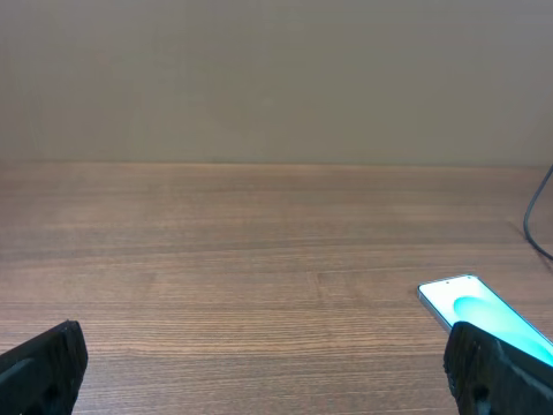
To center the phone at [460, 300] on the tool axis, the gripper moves 17.9 centimeters to the right and 15.8 centimeters down.
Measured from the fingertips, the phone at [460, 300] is 31.5 centimeters away.
